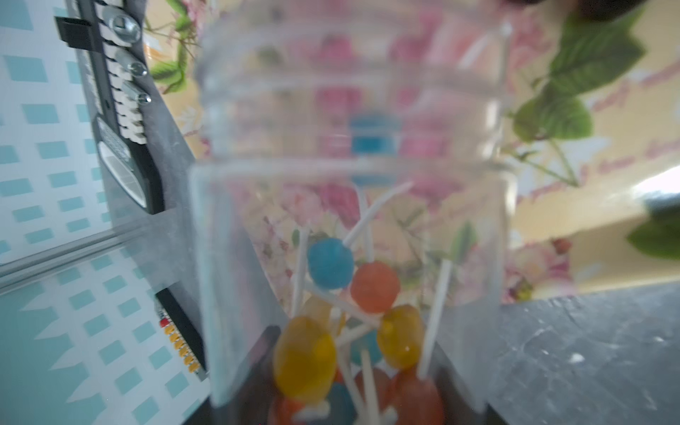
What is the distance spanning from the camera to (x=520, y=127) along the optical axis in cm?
7.5

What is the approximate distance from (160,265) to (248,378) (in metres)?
0.403

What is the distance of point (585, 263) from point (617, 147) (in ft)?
0.106

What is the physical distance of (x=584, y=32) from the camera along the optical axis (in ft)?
0.203

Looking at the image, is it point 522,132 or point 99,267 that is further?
point 99,267

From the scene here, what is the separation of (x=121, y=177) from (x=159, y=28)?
0.220 meters

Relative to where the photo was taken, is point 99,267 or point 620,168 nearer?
point 620,168

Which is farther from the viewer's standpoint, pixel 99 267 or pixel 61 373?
pixel 99 267

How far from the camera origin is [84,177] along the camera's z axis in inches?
16.88

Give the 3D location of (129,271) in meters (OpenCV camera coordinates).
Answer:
(-0.487, 0.139, 0.539)

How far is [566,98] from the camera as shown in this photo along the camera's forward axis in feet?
0.222

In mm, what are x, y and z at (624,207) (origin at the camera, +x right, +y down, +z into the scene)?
(82, 0, 69)

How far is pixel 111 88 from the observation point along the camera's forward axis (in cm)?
22.5

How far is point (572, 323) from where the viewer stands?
0.089m

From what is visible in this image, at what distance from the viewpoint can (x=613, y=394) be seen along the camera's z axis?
0.293 feet

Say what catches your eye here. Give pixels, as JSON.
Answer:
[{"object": "clear jar", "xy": [350, 221]}]

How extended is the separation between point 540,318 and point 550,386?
0.032m

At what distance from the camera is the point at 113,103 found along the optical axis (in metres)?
0.232
